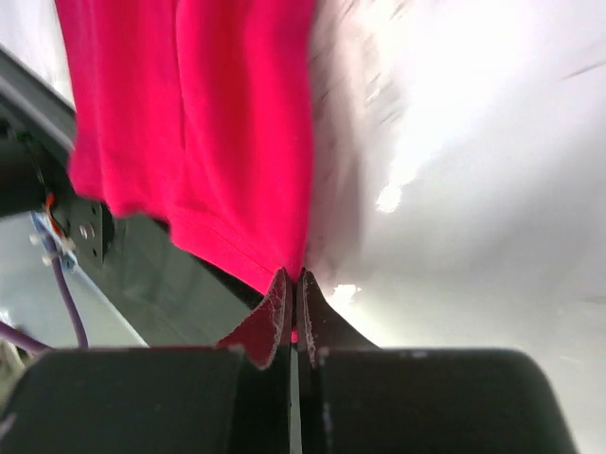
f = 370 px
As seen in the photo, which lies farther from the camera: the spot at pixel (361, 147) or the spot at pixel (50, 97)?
the spot at pixel (50, 97)

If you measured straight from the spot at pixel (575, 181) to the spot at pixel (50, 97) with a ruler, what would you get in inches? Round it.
13 inches

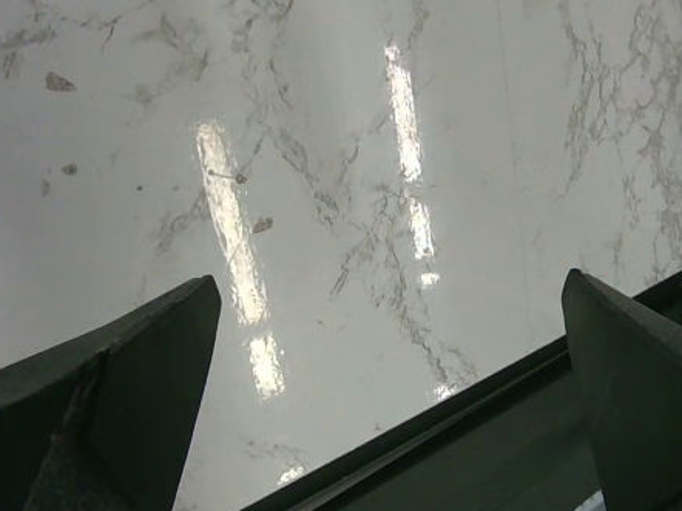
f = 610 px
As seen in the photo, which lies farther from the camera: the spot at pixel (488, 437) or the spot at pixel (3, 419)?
the spot at pixel (488, 437)

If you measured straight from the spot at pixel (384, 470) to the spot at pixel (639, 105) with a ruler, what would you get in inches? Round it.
12 inches

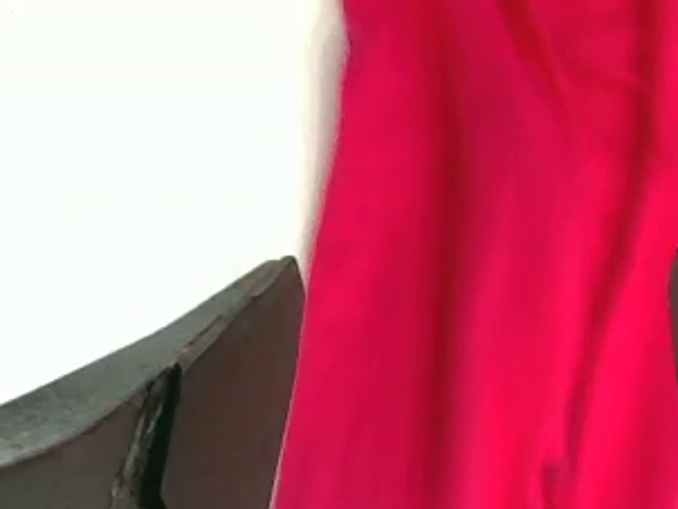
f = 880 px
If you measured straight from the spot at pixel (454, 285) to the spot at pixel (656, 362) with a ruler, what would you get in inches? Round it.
4 inches

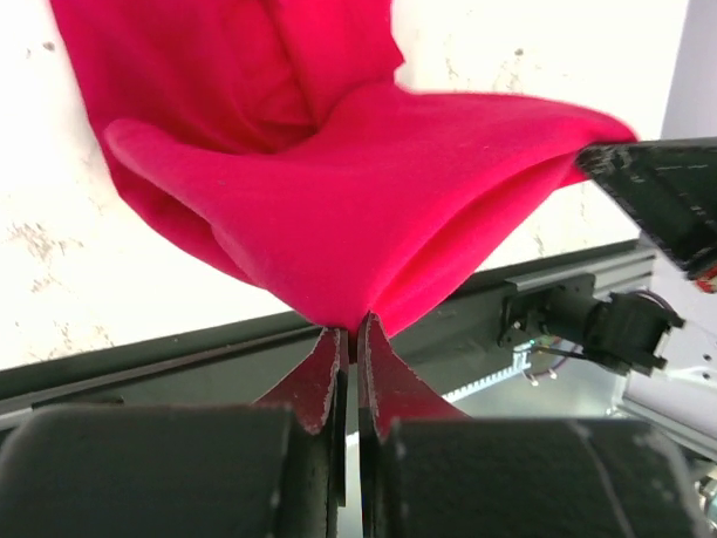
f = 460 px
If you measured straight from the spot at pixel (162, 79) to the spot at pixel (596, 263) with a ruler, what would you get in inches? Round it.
24 inches

